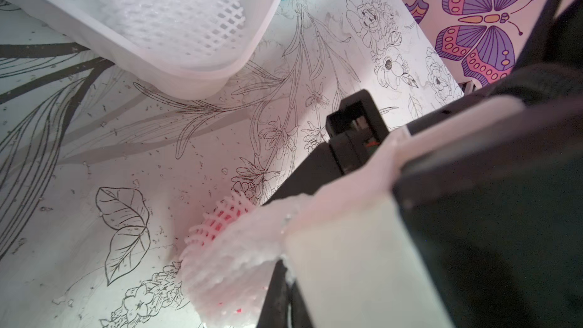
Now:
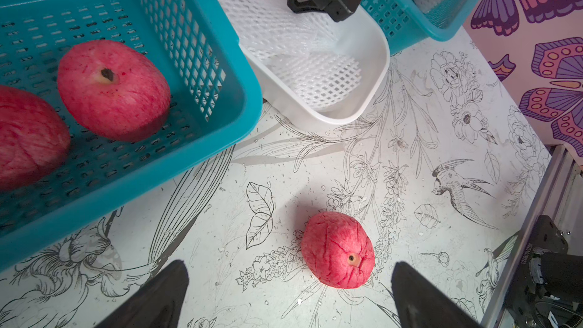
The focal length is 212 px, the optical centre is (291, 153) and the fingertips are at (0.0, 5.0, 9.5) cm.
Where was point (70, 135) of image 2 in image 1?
out of view
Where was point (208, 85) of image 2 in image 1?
out of view
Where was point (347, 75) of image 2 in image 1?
[219, 4]
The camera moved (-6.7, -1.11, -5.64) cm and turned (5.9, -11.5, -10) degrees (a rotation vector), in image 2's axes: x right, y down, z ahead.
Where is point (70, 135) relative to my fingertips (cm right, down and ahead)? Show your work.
Match in image 1: out of view, so can't triangulate
Depth ≈ 19.3 cm
Right of the camera ≈ -20.2 cm
Down from the camera ≈ -1.5 cm
From the fingertips = (right, down, depth) − fingertips = (-20.2, -1.5, 19.3) − (0.0, 5.0, 9.5) = (-20.2, -6.5, 9.8) cm
If I closed now, would that point be between the fingertips? no
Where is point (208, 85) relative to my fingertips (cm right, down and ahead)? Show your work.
Match in image 1: out of view, so can't triangulate
Depth ≈ 18.7 cm
Right of the camera ≈ -7.3 cm
Down from the camera ≈ -5.7 cm
From the fingertips = (right, down, depth) − fingertips = (-7.3, -5.7, 18.7) − (0.0, 5.0, 9.5) = (-7.3, -10.7, 9.2) cm
If I closed now, would that point be between the fingertips? no
